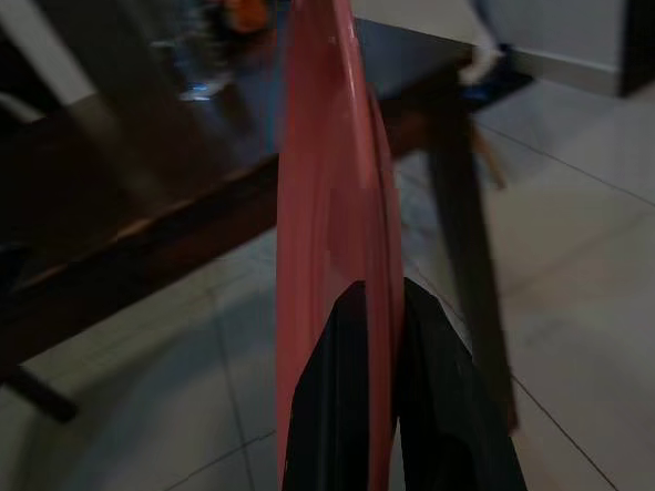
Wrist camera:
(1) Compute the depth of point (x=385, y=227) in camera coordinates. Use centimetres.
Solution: Close to 7.3 cm.
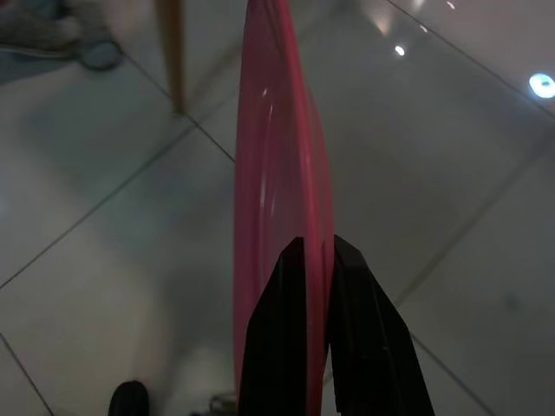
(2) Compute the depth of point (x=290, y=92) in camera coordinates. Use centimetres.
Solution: Close to 7.6 cm.
